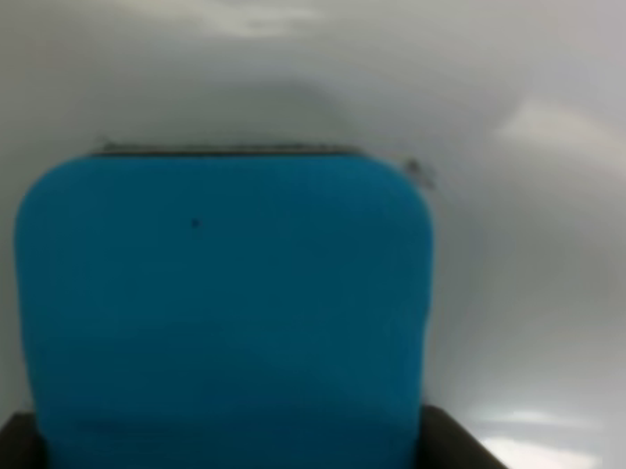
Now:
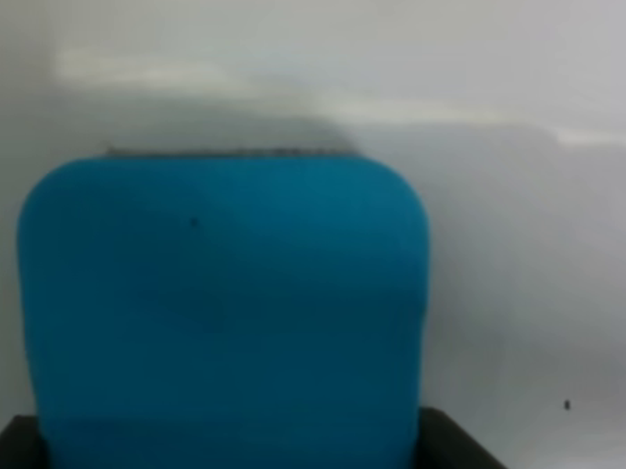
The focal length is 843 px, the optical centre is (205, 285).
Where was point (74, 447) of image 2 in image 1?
moved
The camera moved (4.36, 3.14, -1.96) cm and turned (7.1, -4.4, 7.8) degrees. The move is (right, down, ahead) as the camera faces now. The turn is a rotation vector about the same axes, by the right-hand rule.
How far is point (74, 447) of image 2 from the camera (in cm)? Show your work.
Match in image 1: it moved, so can't triangulate
Depth ≈ 12.0 cm
